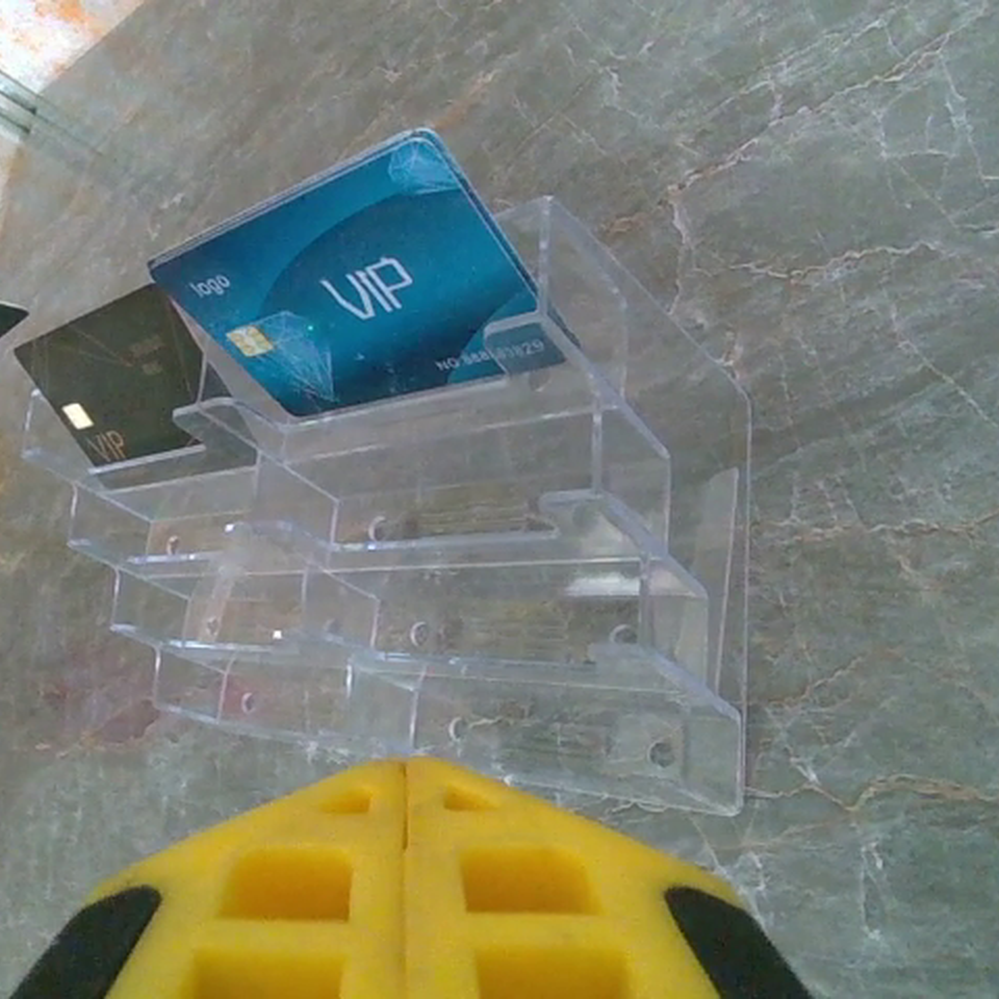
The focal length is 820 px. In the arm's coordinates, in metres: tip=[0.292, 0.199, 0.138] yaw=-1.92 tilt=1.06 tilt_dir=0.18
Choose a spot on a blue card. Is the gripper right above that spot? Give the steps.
Blue card: at (352, 292)
Where the gripper would land: (784, 817)
Offset right in the image ~ -0.036 m
Offset up in the image ~ 0.101 m
Image right, in the arm's axes = (cos(yaw), sin(yaw)) = (cos(-1.92), sin(-1.92)) = (-0.342, -0.940)
Image up, in the arm's axes = (-sin(yaw), cos(yaw)) = (0.940, -0.342)
Move = offset right * image right + offset up * image up = -0.036 * (-0.342, -0.940) + 0.101 * (0.940, -0.342) = (0.107, -0.001) m
Goal = tip + move = (0.292, 0.199) + (0.107, -0.001) = (0.399, 0.198) m
Length of the move = sqrt(0.107**2 + (-0.001)**2) = 0.107 m
Lined up (within 0.02 m)? 0.107 >= 0.02, so no
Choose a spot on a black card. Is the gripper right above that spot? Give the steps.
Black card: at (117, 369)
Where the gripper would land: (784, 817)
Offset right in the image ~ -0.128 m
Offset up in the image ~ 0.118 m
Image right, in the arm's axes = (cos(yaw), sin(yaw)) = (cos(-1.92), sin(-1.92)) = (-0.342, -0.940)
Image up, in the arm's axes = (-sin(yaw), cos(yaw)) = (0.940, -0.342)
Move = offset right * image right + offset up * image up = -0.128 * (-0.342, -0.940) + 0.118 * (0.940, -0.342) = (0.155, 0.080) m
Goal = tip + move = (0.292, 0.199) + (0.155, 0.080) = (0.447, 0.279) m
Length of the move = sqrt(0.155**2 + 0.080**2) = 0.174 m
Lined up (within 0.02 m)? 0.174 >= 0.02, so no
